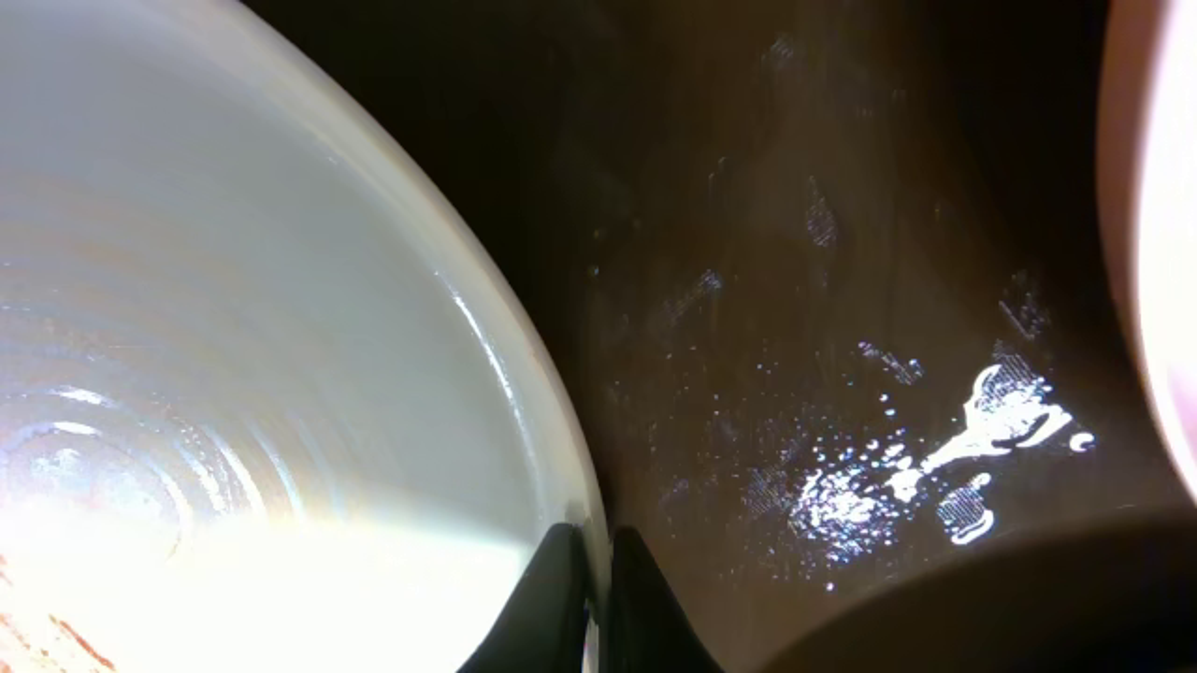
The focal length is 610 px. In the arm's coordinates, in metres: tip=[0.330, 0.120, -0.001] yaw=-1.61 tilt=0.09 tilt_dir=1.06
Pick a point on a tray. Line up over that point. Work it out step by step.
Tray: pixel (805, 281)
Where the gripper would land: (595, 526)
Gap right in the image ≈ 0.028 m
Gap up in the image ≈ 0.043 m
Image right, in the arm's axes = (cos(yaw), sin(yaw)) = (cos(-1.61), sin(-1.61)) = (-0.039, -0.999)
Image up, in the arm's axes = (-sin(yaw), cos(yaw)) = (0.999, -0.039)
Move = gap right · image right + gap up · image up = 0.028 · (-0.039, -0.999) + 0.043 · (0.999, -0.039) = (0.042, -0.030) m
Target = tip + move = (0.330, 0.120) + (0.042, -0.030) = (0.372, 0.090) m
Distance to move = √(0.042² + (-0.030)²) = 0.052 m
Already lined up (within 0.02 m)? 0.052 ≥ 0.02, so no
